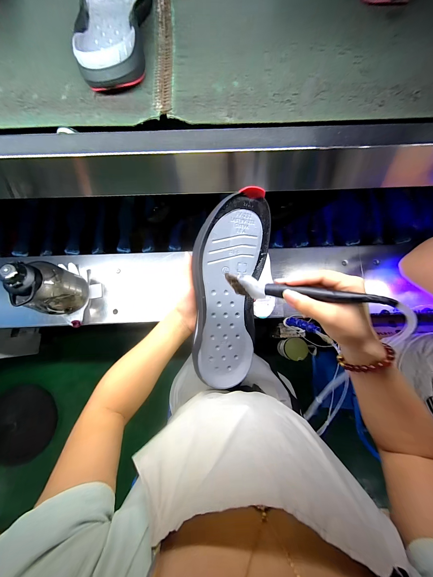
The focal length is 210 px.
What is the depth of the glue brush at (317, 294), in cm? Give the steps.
Edge pixels: (226, 280), (396, 306)
Physical size parallel to the image plane: about 19.9 cm
Size in the image = sqrt((396 - 226)^2 + (306 - 280)^2) = 172 px
Distance from the camera = focal length * physical size / size in the image = 210 * 19.9 / 172 = 24.3 cm
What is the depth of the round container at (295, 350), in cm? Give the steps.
Edge pixels: (277, 349), (308, 349)
Physical size parallel to the image plane: about 10.8 cm
Size in the image = 308 - 277 = 31 px
Distance from the camera = focal length * physical size / size in the image = 210 * 10.8 / 31 = 73.2 cm
